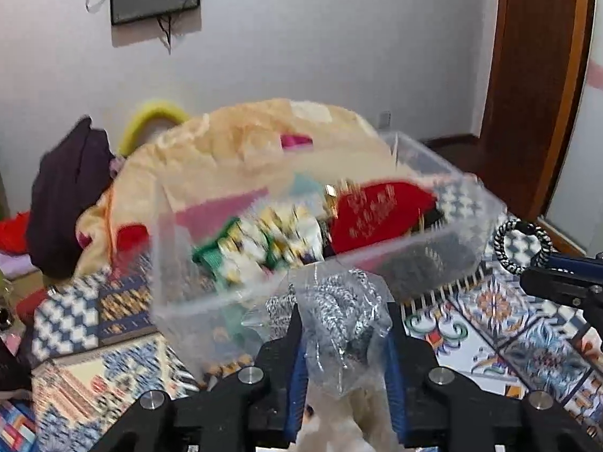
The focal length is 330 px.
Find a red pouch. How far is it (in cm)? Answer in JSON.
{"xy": [382, 214], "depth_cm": 22.1}
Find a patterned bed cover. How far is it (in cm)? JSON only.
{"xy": [524, 340], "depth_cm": 22.8}
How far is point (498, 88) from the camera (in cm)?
203.9
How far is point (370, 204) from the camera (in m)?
0.227
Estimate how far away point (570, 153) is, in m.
1.173
